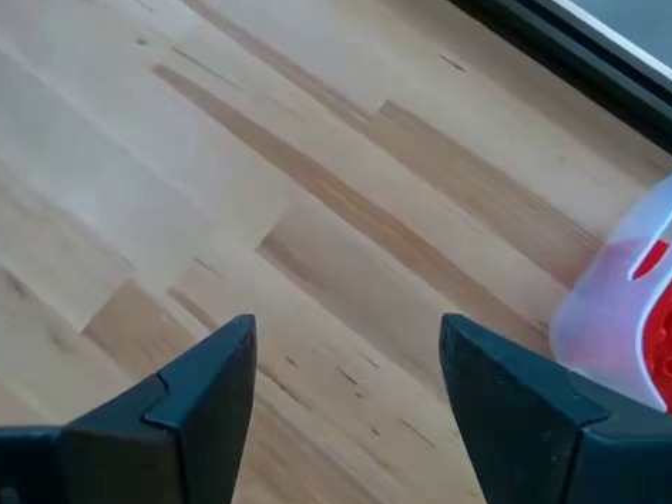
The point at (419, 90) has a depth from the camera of 26.4 cm.
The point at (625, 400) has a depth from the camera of 6.9 cm.
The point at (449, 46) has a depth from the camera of 26.9 cm.
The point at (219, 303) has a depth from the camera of 23.9 cm.
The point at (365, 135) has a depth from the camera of 25.8 cm.
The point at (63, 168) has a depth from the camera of 24.4 cm.
